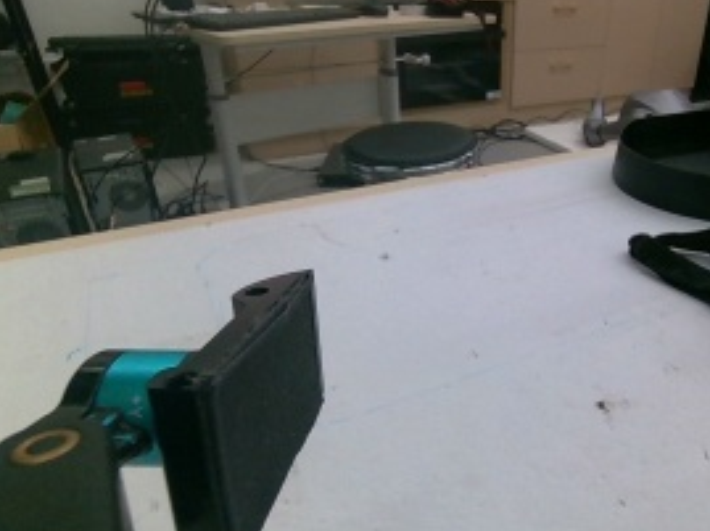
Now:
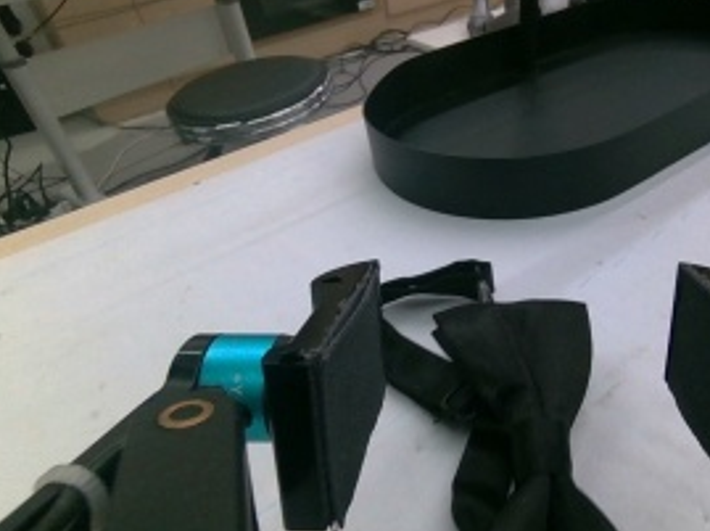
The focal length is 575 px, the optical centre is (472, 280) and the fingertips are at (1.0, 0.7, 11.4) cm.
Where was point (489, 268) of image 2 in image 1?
out of view
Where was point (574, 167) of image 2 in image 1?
out of view
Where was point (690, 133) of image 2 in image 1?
out of view
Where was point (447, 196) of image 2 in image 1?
[679, 201]
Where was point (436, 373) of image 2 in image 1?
out of view
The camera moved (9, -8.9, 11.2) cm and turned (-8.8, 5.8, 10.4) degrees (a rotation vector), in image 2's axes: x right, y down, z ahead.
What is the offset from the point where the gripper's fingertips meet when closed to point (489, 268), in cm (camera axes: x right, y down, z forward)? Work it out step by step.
In image 1: out of view, so can't triangulate
Depth by eye ≈ 19.9 cm
Right of the camera = (x - centre x) * depth / focal length = (489 - 472) * 19.9 / 575 = 0.6 cm
Down from the camera = (y - centre y) * depth / focal length = (268 - 280) * 19.9 / 575 = -0.4 cm
Offset = (right, down, depth) - fingertips = (0.6, -0.4, 19.9) - (1.0, 0.7, 11.4) = (-0.4, -1.1, 8.5) cm
Between the fingers? no
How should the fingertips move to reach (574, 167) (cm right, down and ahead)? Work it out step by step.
In image 1: out of view, so can't triangulate
Depth by eye ≈ 23.7 cm
Right of the camera = (x - centre x) * depth / focal length = (574 - 472) * 23.7 / 575 = 4.2 cm
Down from the camera = (y - centre y) * depth / focal length = (167 - 280) * 23.7 / 575 = -4.7 cm
Offset = (right, down, depth) - fingertips = (4.2, -4.7, 23.7) - (1.0, 0.7, 11.4) = (3.2, -5.4, 12.3) cm
Between the fingers? no
